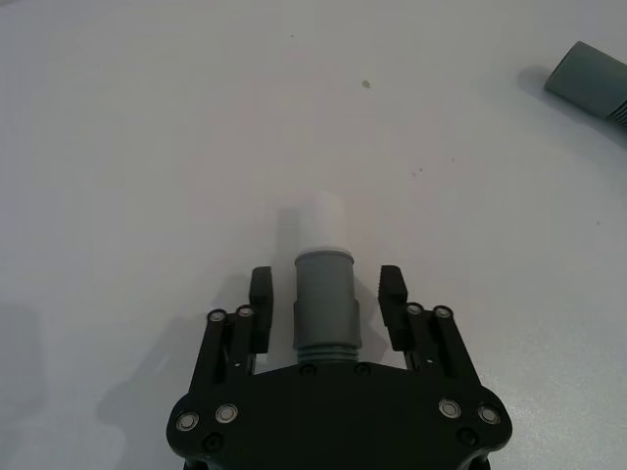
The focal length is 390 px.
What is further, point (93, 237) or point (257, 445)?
point (93, 237)

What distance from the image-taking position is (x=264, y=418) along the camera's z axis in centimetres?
9.7

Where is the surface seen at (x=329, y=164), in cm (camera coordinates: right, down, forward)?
(1.0, -4.3, 23.2)

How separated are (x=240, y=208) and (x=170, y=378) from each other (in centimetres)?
9.2

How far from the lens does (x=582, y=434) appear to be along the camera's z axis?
0.580 ft

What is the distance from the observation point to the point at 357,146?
0.24 metres

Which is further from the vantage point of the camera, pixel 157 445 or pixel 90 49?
pixel 90 49

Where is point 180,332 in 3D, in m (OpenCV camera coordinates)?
(-0.062, 0.045, 0.180)

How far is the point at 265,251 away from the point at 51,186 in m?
0.11

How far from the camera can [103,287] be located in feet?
0.59

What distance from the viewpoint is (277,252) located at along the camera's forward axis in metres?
0.20

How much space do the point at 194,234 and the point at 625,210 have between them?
10.00 inches

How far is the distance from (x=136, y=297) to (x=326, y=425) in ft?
0.41

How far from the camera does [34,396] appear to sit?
0.522 ft

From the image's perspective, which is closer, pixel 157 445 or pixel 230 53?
pixel 157 445

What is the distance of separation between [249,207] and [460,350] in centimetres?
13.0

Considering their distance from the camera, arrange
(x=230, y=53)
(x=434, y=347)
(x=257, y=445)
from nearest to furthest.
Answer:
(x=257, y=445) → (x=434, y=347) → (x=230, y=53)

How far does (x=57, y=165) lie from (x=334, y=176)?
14.9 cm

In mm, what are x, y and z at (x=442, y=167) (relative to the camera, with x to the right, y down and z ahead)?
(81, -43, 239)

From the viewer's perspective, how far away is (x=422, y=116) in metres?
0.26

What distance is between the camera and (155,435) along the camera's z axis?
16.2cm

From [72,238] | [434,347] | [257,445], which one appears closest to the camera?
[257,445]

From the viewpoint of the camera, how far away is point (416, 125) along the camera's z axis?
25.2 cm
